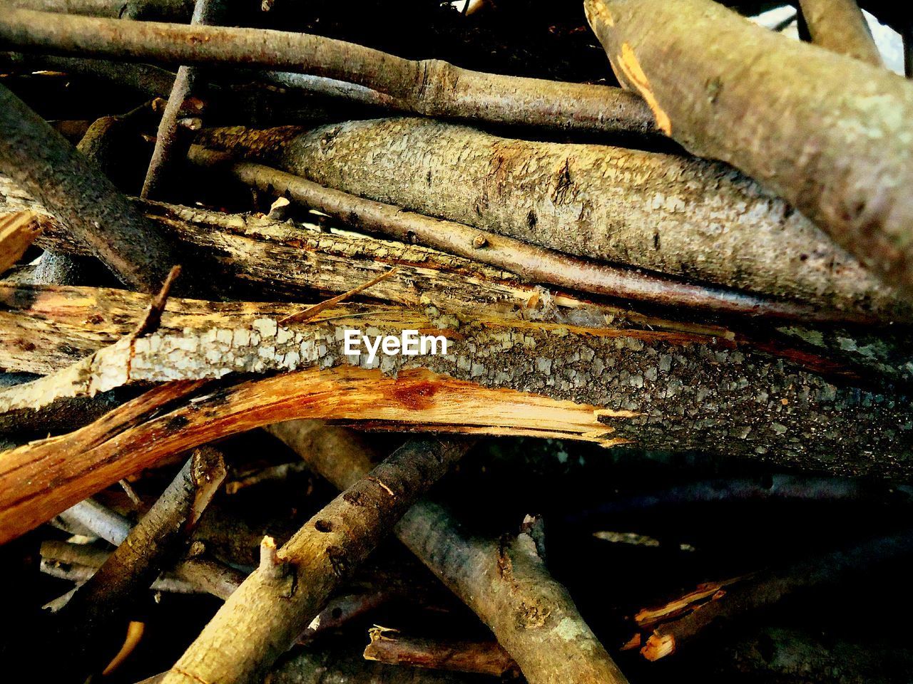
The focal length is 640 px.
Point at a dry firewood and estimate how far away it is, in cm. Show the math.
Position in the image: (584, 201)
Opposite edges: (206, 135), (907, 310)
Size in pixels = sqrt((907 - 206)^2 + (310 - 135)^2) = 723 px
Real size: about 40.0 cm
Depth = focal length * real size / size in pixels = 640 * 40.0 / 723 = 35.4 cm
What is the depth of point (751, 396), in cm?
36.1
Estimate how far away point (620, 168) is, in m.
0.346
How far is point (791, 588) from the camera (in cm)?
44.3
